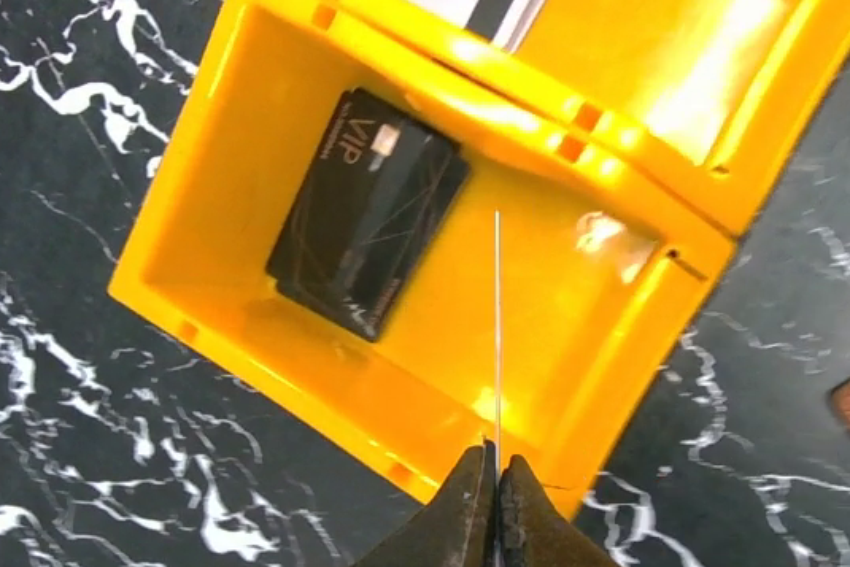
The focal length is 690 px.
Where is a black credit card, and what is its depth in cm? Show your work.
Pixel: (386, 175)
Edges: (304, 181), (426, 247)
Span in the image = √((426 − 304)² + (247 − 181)²) = 139 px
True span ≈ 6.0 cm
Depth = focal length × true span / span in the image = 690 × 6.0 / 139 = 29.8 cm
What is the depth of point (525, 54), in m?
0.268
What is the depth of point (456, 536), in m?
0.097
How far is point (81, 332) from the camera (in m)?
0.338
